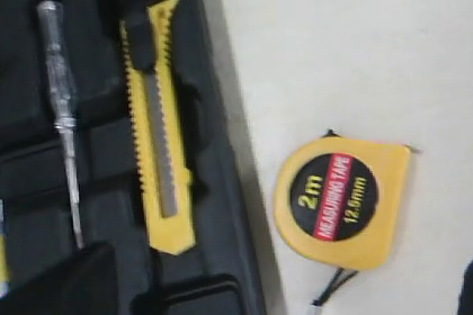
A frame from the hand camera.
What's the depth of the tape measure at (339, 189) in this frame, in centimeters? 25.5 cm.
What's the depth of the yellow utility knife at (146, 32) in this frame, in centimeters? 28.6 cm.
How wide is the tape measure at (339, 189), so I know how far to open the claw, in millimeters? 56 mm.
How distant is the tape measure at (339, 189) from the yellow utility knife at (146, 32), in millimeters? 128 mm.
